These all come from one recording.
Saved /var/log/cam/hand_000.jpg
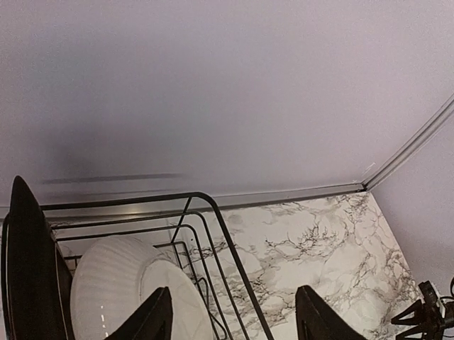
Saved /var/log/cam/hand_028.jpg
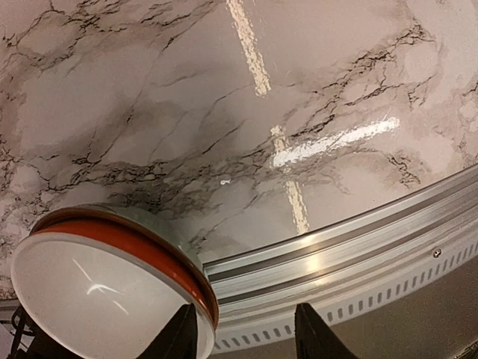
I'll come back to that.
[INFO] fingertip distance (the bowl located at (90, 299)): 12 centimetres.
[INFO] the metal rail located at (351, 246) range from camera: 19 centimetres.
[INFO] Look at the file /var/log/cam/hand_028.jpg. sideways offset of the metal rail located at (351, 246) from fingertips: Right: 8 centimetres.
